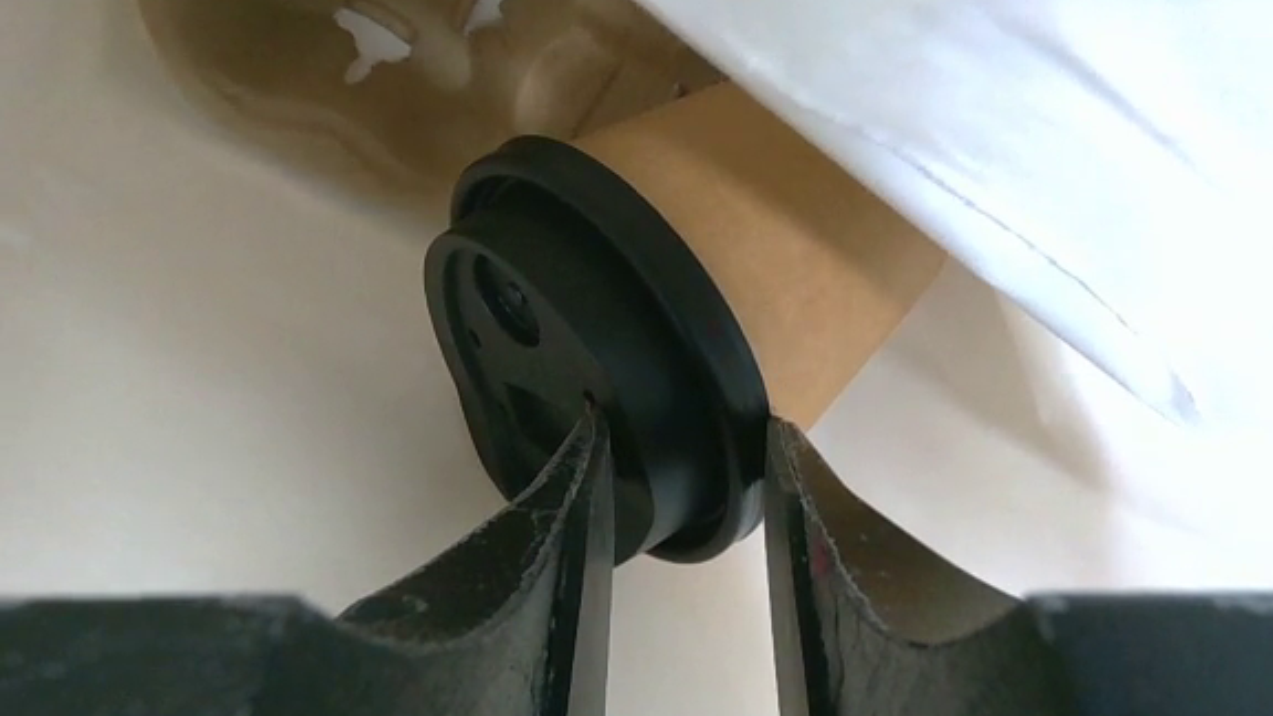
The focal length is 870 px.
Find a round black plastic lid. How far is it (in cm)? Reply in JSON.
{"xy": [580, 332], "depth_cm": 13.0}
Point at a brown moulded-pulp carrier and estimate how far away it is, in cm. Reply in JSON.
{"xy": [332, 9], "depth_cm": 24.5}
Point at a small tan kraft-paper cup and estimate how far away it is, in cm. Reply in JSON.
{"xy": [763, 257], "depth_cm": 13.9}
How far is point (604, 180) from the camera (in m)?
0.134
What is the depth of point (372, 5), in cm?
24.6
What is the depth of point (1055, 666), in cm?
3.4
